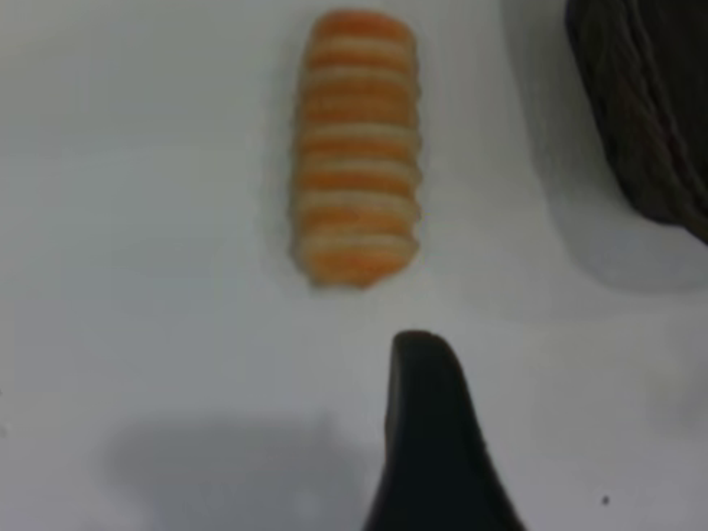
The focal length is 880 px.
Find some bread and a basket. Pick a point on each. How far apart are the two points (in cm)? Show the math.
Bread: pixel (357, 148), depth ~ 44.2 cm
Basket: pixel (650, 54), depth ~ 40.9 cm
Difference in the image plane ~ 13.6 cm
Depth difference = 44.2 - 40.9 = 3.3 cm
Total distance = sqrt(difference in the image plane**2 + depth difference**2) = sqrt(13.6**2 + 3.3**2) = 14.0 cm
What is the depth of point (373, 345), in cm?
45.2
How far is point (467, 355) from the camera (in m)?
0.451
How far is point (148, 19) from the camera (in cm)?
50.7
